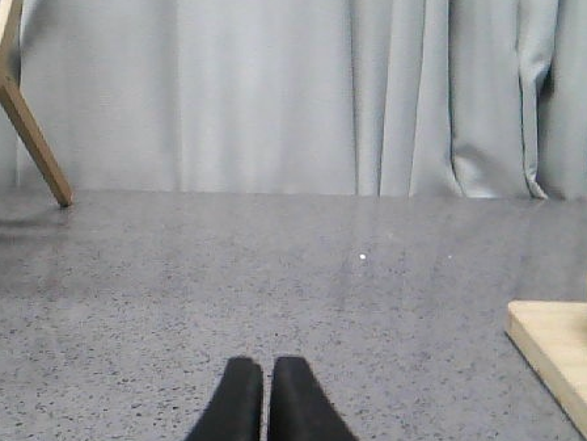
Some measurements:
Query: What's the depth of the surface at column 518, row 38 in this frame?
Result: About 65.9 cm.
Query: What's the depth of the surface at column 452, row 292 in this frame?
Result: About 46.2 cm.
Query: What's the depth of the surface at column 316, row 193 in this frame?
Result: About 72.2 cm.
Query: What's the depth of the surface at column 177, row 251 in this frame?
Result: About 52.6 cm.
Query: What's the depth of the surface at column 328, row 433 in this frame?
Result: About 8.7 cm.
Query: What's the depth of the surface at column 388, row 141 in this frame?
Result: About 70.2 cm.
